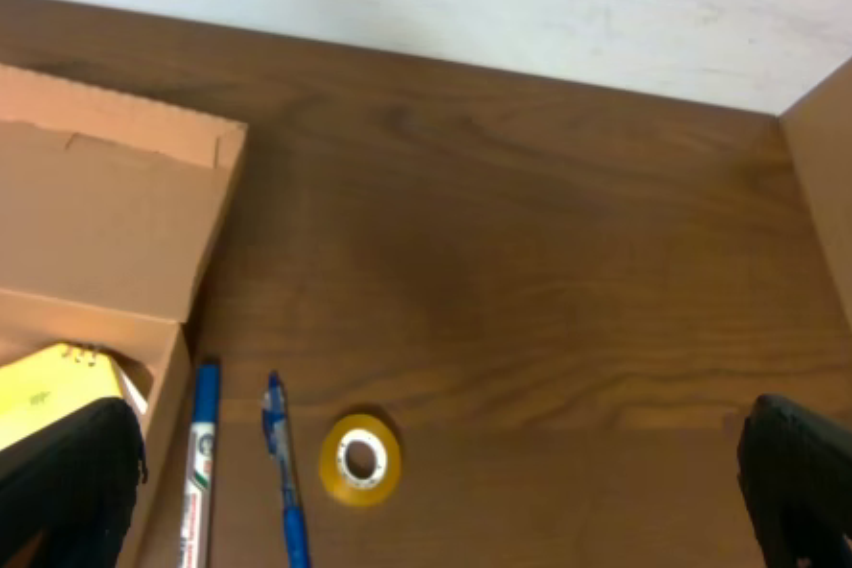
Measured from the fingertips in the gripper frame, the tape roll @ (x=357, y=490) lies 0.05 m to the left, 0.26 m down and 0.23 m forward.
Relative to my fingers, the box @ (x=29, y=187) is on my left.
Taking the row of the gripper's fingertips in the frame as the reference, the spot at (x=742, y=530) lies below it.
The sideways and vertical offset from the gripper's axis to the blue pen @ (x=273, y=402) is 0.11 m to the left and 0.22 m down.
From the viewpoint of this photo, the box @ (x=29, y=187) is 0.38 m away.
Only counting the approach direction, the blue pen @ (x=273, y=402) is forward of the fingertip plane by 0.27 m.
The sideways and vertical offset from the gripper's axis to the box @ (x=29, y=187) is 0.25 m to the left and 0.07 m down.
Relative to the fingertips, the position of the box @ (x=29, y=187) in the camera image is higher.
